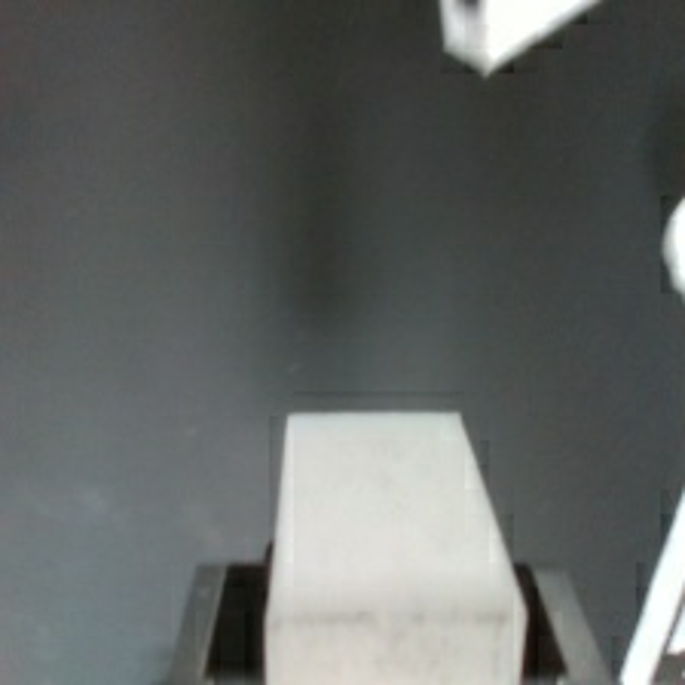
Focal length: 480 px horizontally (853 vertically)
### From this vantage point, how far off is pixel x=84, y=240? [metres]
0.13 metres

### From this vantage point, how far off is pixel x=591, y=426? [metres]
0.16 metres

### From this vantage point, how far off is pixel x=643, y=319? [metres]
0.15 metres

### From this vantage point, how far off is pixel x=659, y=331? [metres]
0.16 metres

